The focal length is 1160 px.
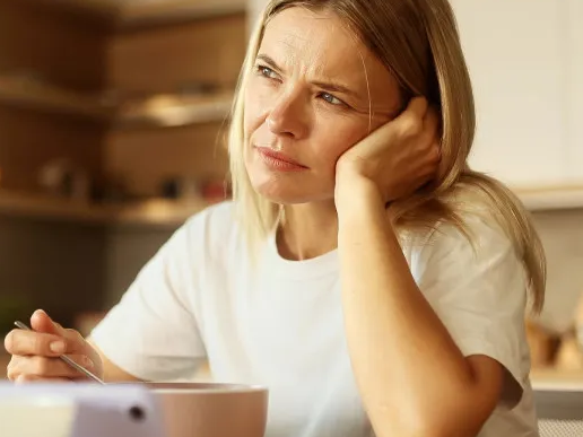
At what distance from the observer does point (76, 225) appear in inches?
179

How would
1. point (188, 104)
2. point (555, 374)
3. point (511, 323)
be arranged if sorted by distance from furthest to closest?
point (188, 104), point (555, 374), point (511, 323)

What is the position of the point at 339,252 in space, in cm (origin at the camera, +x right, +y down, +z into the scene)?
(5, 3, 118)

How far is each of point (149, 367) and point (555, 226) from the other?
2510 mm

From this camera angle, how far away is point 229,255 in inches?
61.1

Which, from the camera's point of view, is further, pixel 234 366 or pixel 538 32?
pixel 538 32

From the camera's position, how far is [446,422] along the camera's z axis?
3.34 ft

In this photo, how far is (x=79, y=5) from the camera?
4.28 meters

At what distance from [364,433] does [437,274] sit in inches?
8.1

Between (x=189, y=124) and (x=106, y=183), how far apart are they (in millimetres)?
403

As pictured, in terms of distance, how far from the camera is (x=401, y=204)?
1.41 m

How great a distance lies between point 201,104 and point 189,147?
455 millimetres

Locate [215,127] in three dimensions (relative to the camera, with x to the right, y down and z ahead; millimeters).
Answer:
(-290, -348, 4412)

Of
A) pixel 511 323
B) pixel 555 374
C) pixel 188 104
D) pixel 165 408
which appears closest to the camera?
pixel 165 408

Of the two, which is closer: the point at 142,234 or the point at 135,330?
the point at 135,330

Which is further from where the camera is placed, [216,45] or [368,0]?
[216,45]

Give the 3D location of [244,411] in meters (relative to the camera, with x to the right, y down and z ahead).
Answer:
(-0.04, 0.16, 0.96)

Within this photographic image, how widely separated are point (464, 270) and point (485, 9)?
2.38 meters

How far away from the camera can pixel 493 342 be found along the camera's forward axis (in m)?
1.17

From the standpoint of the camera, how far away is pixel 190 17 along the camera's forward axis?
4.48 m

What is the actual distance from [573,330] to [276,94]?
2479mm

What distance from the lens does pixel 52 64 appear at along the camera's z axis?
4.41m

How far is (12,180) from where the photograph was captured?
4.17 metres
